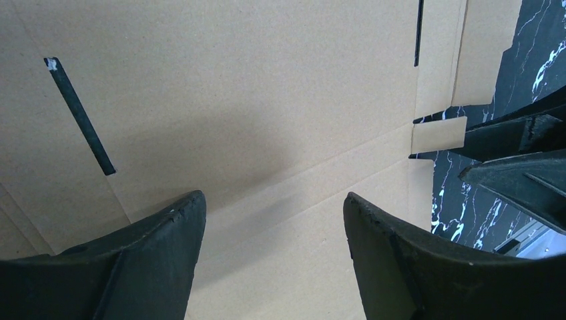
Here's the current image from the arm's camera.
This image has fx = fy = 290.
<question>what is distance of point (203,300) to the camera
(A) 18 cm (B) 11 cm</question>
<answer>(A)</answer>
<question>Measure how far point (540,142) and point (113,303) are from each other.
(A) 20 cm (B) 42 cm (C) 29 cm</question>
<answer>(C)</answer>
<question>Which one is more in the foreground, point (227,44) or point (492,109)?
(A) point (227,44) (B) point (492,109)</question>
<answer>(A)</answer>
